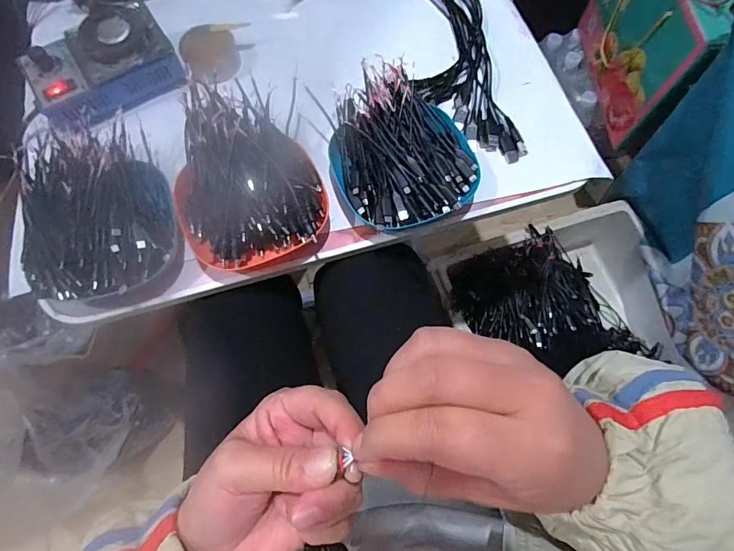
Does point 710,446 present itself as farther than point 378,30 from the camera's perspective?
No

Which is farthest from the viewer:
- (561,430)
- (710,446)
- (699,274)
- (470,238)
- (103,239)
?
(470,238)

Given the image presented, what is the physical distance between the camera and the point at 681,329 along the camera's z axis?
73.8cm

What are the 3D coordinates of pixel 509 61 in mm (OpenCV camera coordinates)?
(170, -254, 495)

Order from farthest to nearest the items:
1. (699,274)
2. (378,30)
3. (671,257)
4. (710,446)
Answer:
(671,257)
(699,274)
(378,30)
(710,446)

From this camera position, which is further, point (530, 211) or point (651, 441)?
point (530, 211)

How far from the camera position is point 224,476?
20.2cm

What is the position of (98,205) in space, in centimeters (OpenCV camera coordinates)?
(-25.3, -6.6, 39.3)

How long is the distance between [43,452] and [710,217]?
1001 millimetres

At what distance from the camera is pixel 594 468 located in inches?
7.73

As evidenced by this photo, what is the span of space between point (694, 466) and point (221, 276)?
0.372 meters

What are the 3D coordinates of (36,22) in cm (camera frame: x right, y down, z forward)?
(-41.8, -31.9, 52.6)

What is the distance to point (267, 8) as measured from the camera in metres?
0.550

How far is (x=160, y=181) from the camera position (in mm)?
418

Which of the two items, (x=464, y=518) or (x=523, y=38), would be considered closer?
(x=464, y=518)

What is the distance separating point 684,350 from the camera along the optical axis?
726mm

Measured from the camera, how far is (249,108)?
419mm

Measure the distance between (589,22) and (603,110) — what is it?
190 mm

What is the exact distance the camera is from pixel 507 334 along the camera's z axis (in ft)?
2.281

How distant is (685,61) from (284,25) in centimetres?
58.5

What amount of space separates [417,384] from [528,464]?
48 millimetres

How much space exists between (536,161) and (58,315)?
19.89 inches

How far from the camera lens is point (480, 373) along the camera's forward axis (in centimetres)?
16.2
